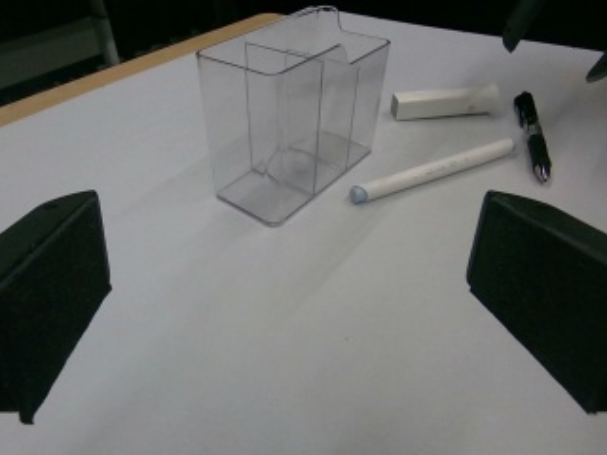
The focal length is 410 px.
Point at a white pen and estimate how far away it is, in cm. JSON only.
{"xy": [480, 156], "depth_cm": 30.9}
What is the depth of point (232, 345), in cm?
20.7
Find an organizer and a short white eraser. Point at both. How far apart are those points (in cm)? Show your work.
Organizer: at (293, 76), depth ≈ 21.5 cm
Short white eraser: at (475, 99), depth ≈ 36.0 cm
Difference in the image plane ≈ 17.6 cm
Depth difference = 36.0 - 21.5 = 14.5 cm
Distance = √(difference in the image plane² + depth difference²) = √(17.6² + 14.5²) = 22.8 cm
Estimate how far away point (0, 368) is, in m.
0.065
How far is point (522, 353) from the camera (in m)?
0.196
